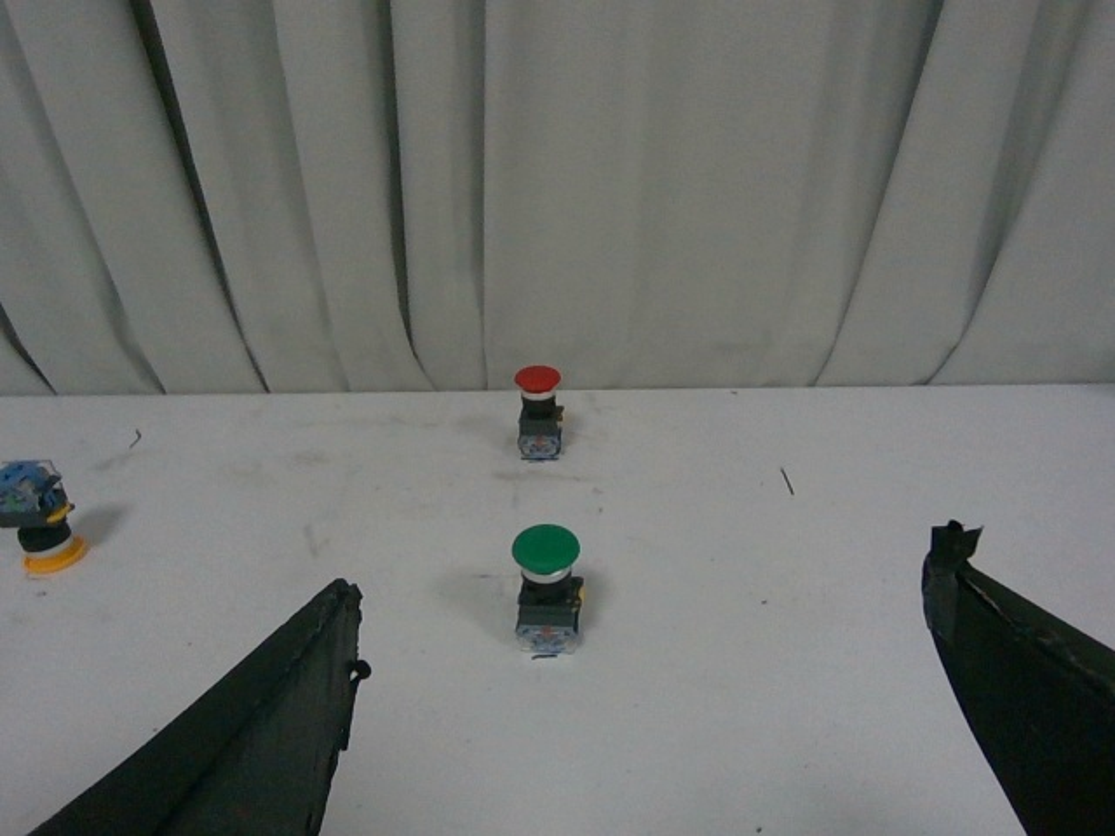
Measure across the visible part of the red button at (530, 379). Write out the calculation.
Physical size ≈ 3.7 cm
Endpoints: (514, 379), (560, 379)
Size in the image = 560 - 514 = 46 px
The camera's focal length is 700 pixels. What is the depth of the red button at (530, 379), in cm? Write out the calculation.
Distance from the camera = focal length × physical size / size in the image = 700 × 3.7 / 46 = 56.3 cm
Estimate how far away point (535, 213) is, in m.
0.583
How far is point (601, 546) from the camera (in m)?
0.501
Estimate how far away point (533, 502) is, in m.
0.548
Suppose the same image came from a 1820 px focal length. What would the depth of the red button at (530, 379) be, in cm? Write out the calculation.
Distance from the camera = focal length × physical size / size in the image = 1820 × 3.7 / 46 = 146.4 cm
